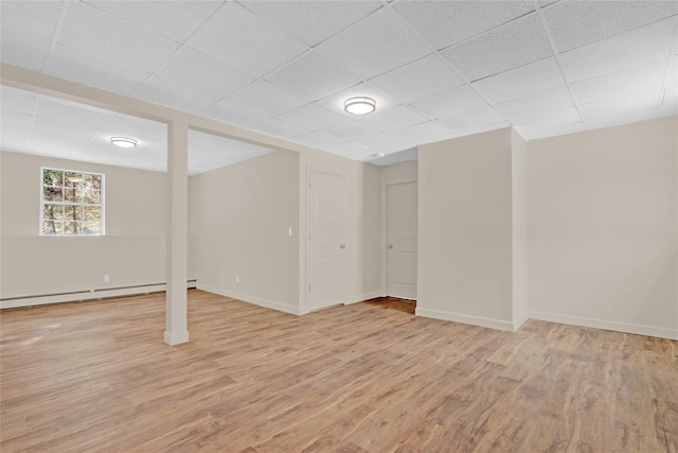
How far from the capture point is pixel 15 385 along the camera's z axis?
8.72ft

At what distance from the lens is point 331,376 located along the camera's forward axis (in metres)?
2.87

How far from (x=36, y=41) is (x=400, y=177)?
17.1ft

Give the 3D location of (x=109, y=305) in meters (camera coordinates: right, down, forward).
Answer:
(-4.08, 1.40, 5.86)

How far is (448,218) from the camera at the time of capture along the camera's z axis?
4.79m

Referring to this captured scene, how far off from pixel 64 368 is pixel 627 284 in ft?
20.5

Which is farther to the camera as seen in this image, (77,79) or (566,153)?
(566,153)

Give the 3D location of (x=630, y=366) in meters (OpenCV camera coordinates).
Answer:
(2.71, 1.30, 3.06)

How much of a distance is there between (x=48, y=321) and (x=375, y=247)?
5.25 metres

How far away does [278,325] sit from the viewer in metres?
4.50

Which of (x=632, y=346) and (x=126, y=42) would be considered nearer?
(x=126, y=42)

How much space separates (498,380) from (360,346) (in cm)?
140

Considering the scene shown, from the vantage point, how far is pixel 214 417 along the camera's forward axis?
2.20 m

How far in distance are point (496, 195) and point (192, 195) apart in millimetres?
6537

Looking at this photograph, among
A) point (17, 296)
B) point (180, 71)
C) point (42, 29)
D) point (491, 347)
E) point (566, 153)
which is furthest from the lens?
point (17, 296)

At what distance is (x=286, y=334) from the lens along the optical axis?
13.3 ft

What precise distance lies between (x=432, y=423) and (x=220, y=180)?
19.9 feet

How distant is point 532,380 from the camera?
110 inches

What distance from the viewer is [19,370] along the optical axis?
116 inches

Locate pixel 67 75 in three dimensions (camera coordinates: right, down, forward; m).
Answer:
(-2.40, -1.33, 2.91)

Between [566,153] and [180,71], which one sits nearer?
[180,71]

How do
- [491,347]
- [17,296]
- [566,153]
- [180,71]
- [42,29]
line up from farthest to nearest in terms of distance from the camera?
[17,296]
[566,153]
[491,347]
[180,71]
[42,29]

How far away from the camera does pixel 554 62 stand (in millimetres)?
2664
